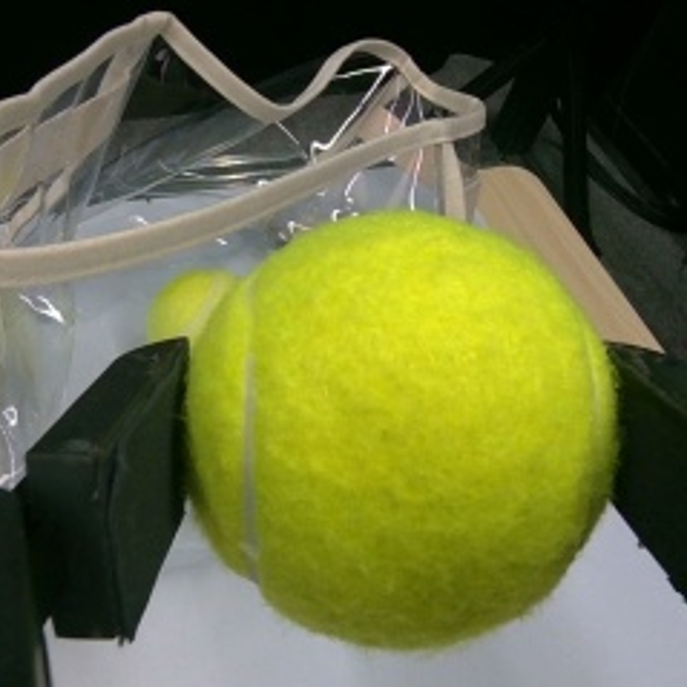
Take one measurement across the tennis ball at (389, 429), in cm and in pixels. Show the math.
Actual size ≈ 5.6 cm
Endpoints: (188, 429), (613, 429)
Size in pixels = 613 - 188 = 425 px
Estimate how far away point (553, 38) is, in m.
1.335
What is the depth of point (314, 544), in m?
0.074
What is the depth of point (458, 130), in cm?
29.6
